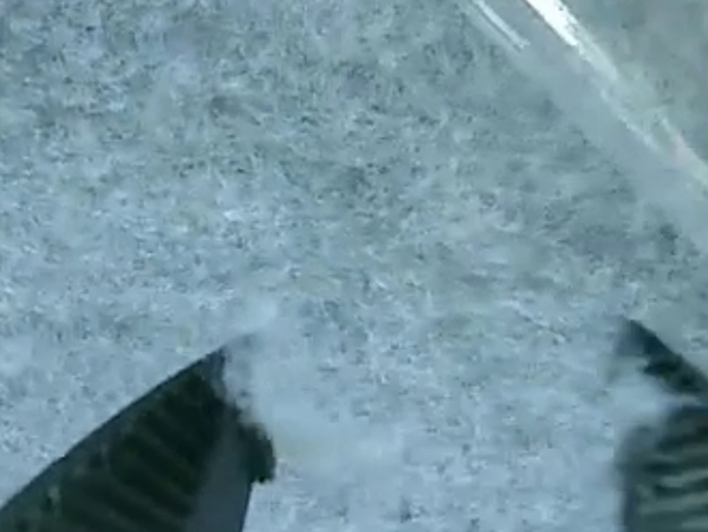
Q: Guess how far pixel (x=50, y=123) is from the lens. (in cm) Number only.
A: 18.0
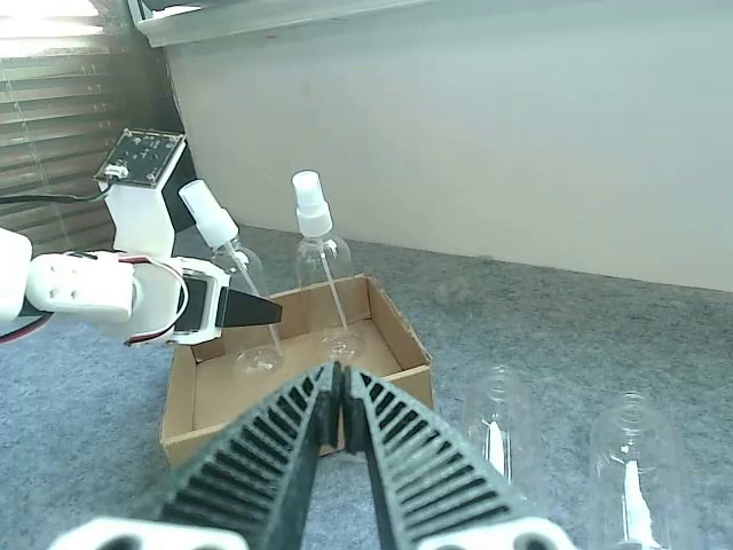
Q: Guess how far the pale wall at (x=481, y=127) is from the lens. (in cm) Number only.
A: 45.4
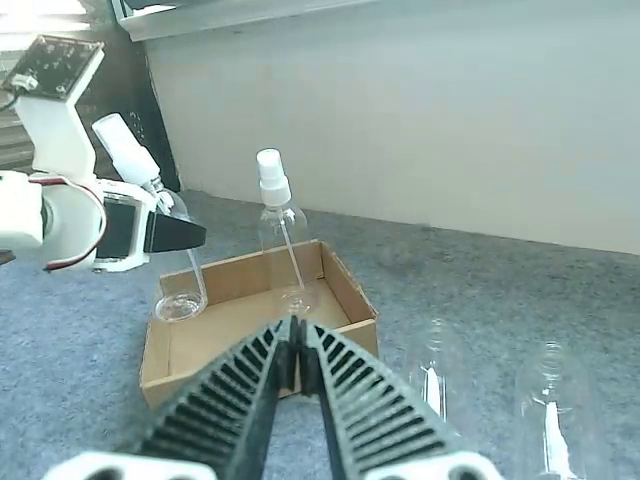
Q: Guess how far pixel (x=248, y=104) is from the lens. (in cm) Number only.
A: 58.1
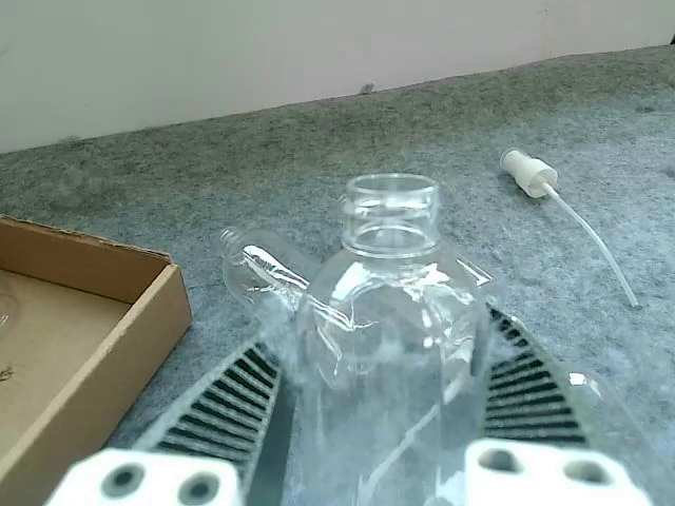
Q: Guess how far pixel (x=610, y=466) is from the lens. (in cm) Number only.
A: 7.5
